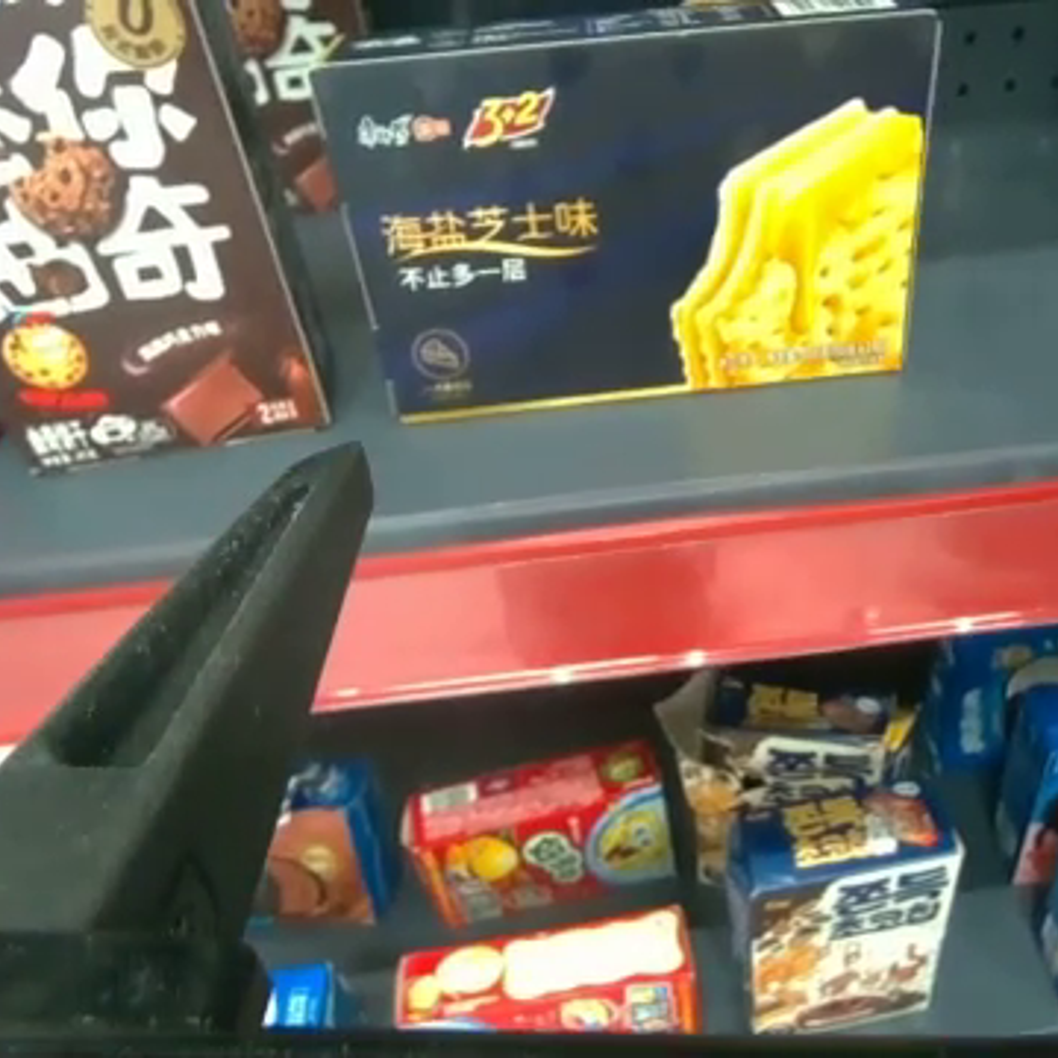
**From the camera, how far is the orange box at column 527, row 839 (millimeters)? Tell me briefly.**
About 550 mm from the camera.

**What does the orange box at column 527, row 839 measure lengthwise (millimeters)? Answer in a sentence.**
That's around 144 mm.

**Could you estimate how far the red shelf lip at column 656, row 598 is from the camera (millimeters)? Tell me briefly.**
Maybe 264 mm.

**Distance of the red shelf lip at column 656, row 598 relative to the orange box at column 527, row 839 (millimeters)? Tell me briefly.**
Just about 334 mm.

